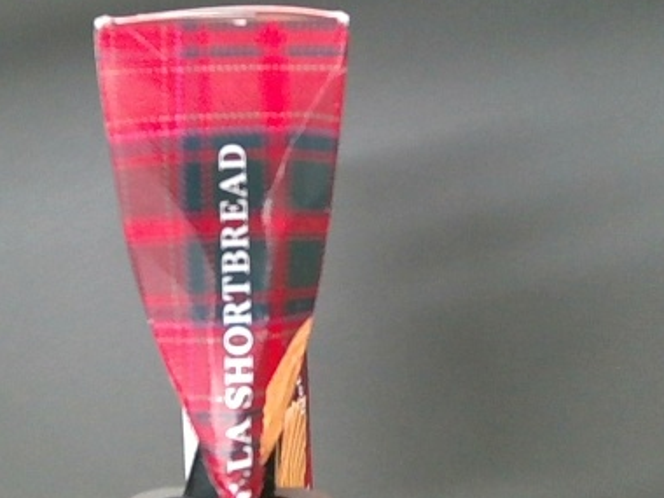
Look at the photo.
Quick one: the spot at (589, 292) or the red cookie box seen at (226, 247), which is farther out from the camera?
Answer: the spot at (589, 292)
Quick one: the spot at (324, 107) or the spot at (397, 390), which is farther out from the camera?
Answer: the spot at (397, 390)
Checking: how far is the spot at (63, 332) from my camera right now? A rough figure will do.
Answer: approximately 47 centimetres
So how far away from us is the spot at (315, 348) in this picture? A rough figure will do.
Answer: approximately 48 centimetres
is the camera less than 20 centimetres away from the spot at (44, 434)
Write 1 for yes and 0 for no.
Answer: 0
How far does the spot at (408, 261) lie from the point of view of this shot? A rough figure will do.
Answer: approximately 47 centimetres
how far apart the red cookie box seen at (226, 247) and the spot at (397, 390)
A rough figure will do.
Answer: approximately 39 centimetres
